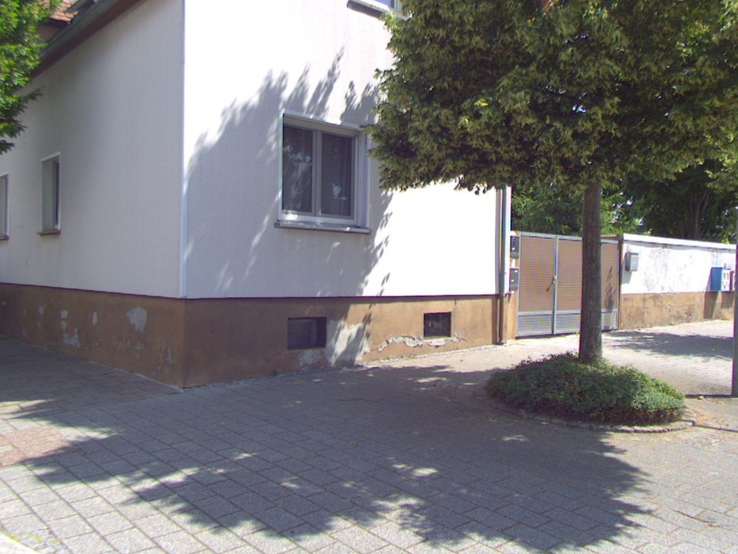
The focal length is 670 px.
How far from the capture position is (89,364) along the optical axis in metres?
8.91

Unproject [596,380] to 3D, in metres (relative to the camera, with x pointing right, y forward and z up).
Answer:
(2.18, 6.47, -0.96)

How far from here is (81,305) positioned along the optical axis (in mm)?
9809

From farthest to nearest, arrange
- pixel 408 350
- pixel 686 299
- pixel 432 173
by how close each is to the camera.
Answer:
pixel 686 299 → pixel 408 350 → pixel 432 173

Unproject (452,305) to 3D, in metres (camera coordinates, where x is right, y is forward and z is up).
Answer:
(1.29, 10.46, -0.42)

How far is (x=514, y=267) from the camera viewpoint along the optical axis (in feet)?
38.1

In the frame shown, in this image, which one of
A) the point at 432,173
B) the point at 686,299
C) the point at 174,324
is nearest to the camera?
the point at 432,173

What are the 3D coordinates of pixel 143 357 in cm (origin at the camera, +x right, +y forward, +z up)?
(-280, 817, -96)

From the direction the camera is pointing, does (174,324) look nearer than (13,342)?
Yes

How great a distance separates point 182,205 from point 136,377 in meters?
2.17

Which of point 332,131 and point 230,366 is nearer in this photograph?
point 230,366

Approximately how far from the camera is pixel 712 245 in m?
17.4

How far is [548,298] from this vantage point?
12558 mm

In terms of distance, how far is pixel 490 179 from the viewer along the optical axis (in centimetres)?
707

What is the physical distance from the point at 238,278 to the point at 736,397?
19.5ft

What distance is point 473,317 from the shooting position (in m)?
10.8

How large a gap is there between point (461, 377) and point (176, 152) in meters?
4.22

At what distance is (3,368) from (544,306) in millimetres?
8981

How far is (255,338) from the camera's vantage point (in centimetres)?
799

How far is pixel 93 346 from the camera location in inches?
371

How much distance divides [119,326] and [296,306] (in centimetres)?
245

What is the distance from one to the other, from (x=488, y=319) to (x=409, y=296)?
192cm

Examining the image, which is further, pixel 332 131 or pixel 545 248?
pixel 545 248
